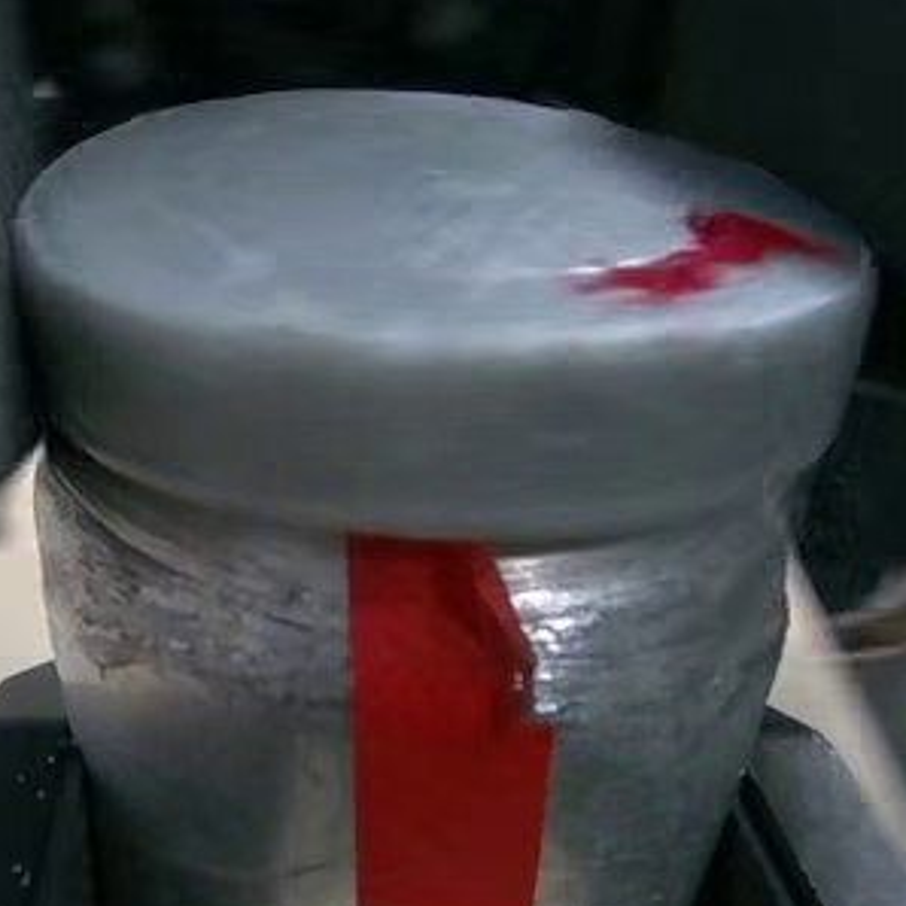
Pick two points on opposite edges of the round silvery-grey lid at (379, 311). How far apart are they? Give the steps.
Real span ≈ 4.2 cm
Edges: (26, 301), (865, 327)
Span in the image = √((865 - 26)² + (327 - 301)²) = 839 px
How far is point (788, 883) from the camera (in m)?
0.066
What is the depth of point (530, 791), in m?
0.060
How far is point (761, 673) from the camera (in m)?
0.065
